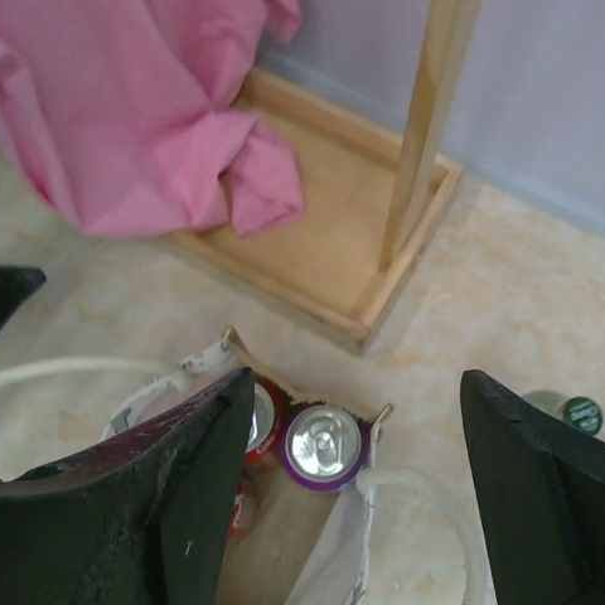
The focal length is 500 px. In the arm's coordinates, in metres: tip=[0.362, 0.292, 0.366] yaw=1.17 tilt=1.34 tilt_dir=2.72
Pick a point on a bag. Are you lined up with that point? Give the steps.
Bag: pixel (282, 555)
Going straight down, the gripper lands at: (334, 478)
Offset right in the image ≈ -0.039 m
Offset up in the image ≈ -0.049 m
Image right, in the arm's axes = (cos(yaw), sin(yaw)) = (cos(1.17), sin(1.17)) = (0.390, 0.921)
Image up, in the arm's axes = (-sin(yaw), cos(yaw)) = (-0.921, 0.390)
Move = offset right * image right + offset up * image up = -0.039 * (0.390, 0.921) + (-0.049) * (-0.921, 0.390) = (0.030, -0.055) m
New position = tip + move = (0.362, 0.292) + (0.030, -0.055) = (0.392, 0.237) m
Distance to move = sqrt(0.030^2 + (-0.055)^2) = 0.063 m
Lined up (within 0.02 m)? 0.063 >= 0.02, so no
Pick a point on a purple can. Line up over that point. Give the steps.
Purple can: pixel (318, 444)
Going straight down, the gripper lands at: (334, 478)
Offset right in the image ≈ -0.012 m
Offset up in the image ≈ 0.023 m
Image right, in the arm's axes = (cos(yaw), sin(yaw)) = (cos(1.17), sin(1.17)) = (0.390, 0.921)
Image up, in the arm's axes = (-sin(yaw), cos(yaw)) = (-0.921, 0.390)
Move = offset right * image right + offset up * image up = -0.012 * (0.390, 0.921) + 0.023 * (-0.921, 0.390) = (-0.026, -0.002) m
New position = tip + move = (0.362, 0.292) + (-0.026, -0.002) = (0.336, 0.290) m
Distance to move = sqrt((-0.026)^2 + (-0.002)^2) = 0.026 m
Lined up before the move (within 0.02 m)? 0.026 >= 0.02, so no
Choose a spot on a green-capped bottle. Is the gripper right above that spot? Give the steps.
Green-capped bottle: pixel (581, 414)
Going straight down, the gripper lands at: (334, 478)
Offset right in the image ≈ 0.161 m
Offset up in the image ≈ 0.035 m
Image right, in the arm's axes = (cos(yaw), sin(yaw)) = (cos(1.17), sin(1.17)) = (0.390, 0.921)
Image up, in the arm's axes = (-sin(yaw), cos(yaw)) = (-0.921, 0.390)
Move = offset right * image right + offset up * image up = 0.161 * (0.390, 0.921) + 0.035 * (-0.921, 0.390) = (0.031, 0.162) m
New position = tip + move = (0.362, 0.292) + (0.031, 0.162) = (0.393, 0.454) m
Distance to move = sqrt(0.031^2 + 0.162^2) = 0.165 m
Lined up (within 0.02 m)? 0.165 >= 0.02, so no
